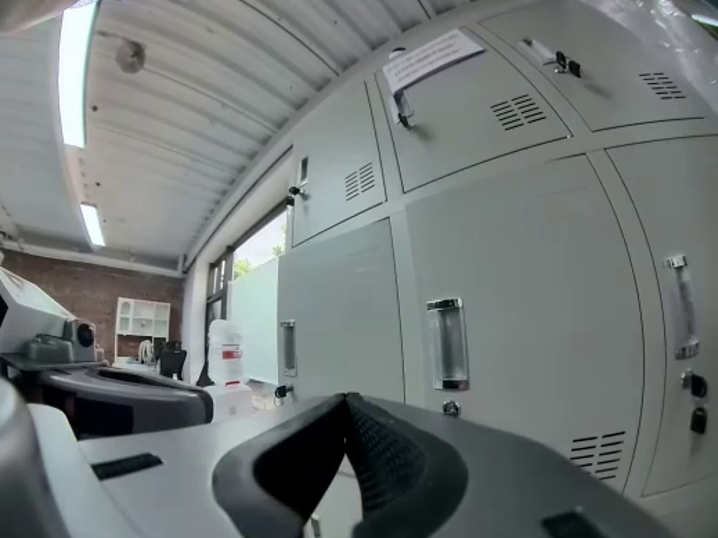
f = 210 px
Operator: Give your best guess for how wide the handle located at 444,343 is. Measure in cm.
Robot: 4.7 cm
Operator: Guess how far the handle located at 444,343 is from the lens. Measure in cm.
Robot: The depth is 23.8 cm.
